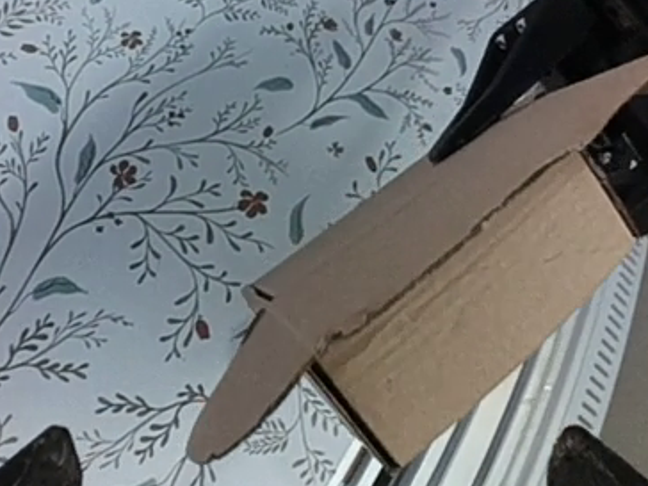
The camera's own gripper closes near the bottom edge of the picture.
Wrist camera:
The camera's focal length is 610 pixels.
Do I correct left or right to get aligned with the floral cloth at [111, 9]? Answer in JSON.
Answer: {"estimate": "left"}
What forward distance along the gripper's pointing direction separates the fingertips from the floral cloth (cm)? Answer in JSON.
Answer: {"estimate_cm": 30}
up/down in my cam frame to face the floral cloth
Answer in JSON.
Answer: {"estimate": "up"}
